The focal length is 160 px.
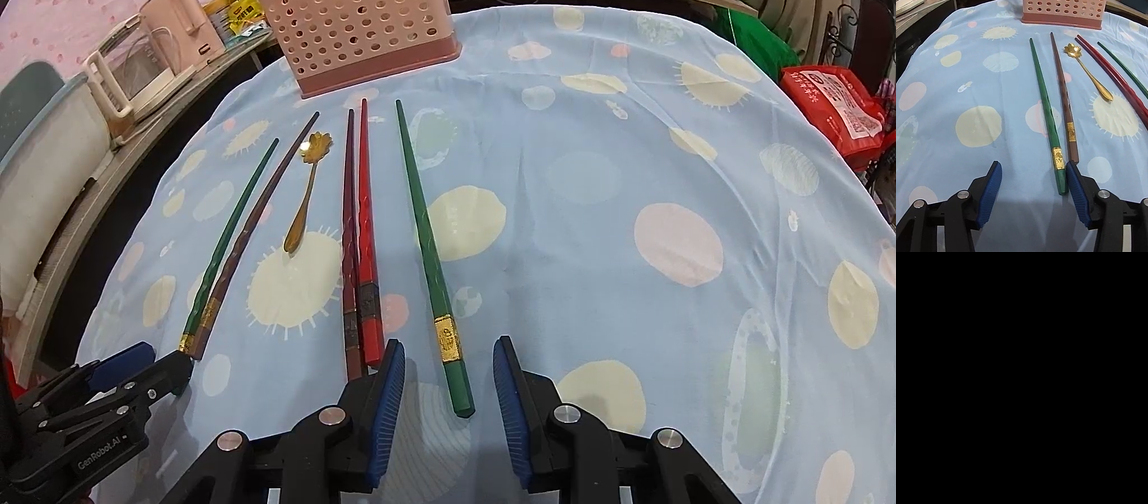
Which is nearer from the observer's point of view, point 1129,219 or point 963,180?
point 1129,219

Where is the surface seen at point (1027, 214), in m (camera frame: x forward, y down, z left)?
(0.104, 0.065, -0.004)

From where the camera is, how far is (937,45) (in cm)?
24.6

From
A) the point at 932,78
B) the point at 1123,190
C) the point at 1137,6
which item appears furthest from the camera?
the point at 1137,6

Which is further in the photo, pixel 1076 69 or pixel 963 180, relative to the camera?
pixel 1076 69

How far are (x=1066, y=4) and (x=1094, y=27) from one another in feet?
0.273

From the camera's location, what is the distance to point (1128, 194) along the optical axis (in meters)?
0.106

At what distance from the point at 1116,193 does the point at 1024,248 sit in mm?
87

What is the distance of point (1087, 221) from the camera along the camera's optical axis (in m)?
0.062

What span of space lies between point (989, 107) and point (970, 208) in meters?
0.108

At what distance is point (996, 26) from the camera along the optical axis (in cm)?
27.2

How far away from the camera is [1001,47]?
0.224 meters

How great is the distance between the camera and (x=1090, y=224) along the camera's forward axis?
0.199 ft

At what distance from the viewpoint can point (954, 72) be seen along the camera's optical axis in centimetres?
19.2

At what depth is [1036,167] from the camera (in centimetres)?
12.5

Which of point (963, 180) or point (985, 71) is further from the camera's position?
point (985, 71)

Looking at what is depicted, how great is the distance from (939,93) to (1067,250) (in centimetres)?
20.5

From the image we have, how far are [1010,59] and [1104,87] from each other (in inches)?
5.12

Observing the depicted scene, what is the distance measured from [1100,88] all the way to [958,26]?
31.7cm

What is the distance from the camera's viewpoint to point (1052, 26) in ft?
0.897

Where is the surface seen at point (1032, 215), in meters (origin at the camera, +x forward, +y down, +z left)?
(0.103, 0.066, -0.007)

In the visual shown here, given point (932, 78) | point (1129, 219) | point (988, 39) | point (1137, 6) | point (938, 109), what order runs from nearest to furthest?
1. point (1129, 219)
2. point (938, 109)
3. point (932, 78)
4. point (988, 39)
5. point (1137, 6)

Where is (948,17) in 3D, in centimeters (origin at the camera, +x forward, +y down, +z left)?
(33.3, -30.0, 21.3)
